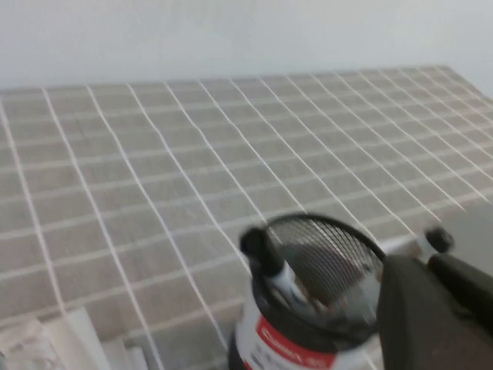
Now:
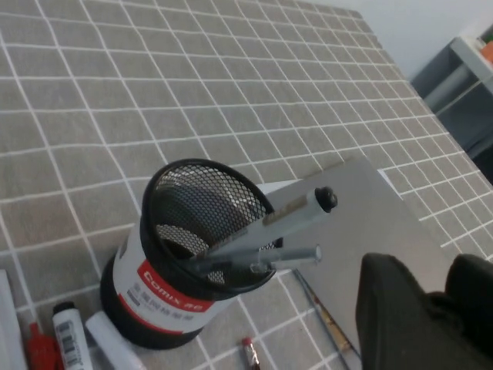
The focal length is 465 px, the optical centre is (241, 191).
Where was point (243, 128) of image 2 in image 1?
[345, 191]
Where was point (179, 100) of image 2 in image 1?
[278, 176]
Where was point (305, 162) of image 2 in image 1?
[419, 215]
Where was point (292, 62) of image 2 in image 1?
[387, 125]
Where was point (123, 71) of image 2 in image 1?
[225, 160]
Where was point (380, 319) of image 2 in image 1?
on the gripper
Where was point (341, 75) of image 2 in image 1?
[443, 127]
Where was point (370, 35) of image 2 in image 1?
[467, 85]
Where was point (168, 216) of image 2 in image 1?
hidden
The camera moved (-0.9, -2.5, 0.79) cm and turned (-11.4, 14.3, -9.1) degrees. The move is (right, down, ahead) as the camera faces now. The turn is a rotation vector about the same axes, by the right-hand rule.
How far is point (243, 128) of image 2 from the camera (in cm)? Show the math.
Match in image 1: (345, 191)
Lens distortion: small
With the camera's turn undone = (345, 191) rotated by (11.4, -14.3, 9.1) degrees = (234, 106)
Parallax in y = 106 - 128 = -22 px
Pixels from centre = 106 - 191 = -85 px
Depth = (focal length * move down - pixels from centre * move ahead) / parallax = (465 * (-2.5) - (-85) * 0.79) / (-22) = (-1162.5 - (-67.15)) / (-22) = -1095.35 / (-22) = 49.8 cm
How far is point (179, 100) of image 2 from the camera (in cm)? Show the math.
Match in image 1: (278, 176)
Lens distortion: small
With the camera's turn undone = (278, 176) rotated by (11.4, -14.3, 9.1) degrees = (170, 78)
Parallax in y = 78 - 100 = -22 px
Pixels from centre = 78 - 191 = -113 px
Depth = (focal length * move down - pixels from centre * move ahead) / parallax = (465 * (-2.5) - (-113) * 0.79) / (-22) = (-1162.5 - (-89.27)) / (-22) = -1073.23 / (-22) = 48.8 cm
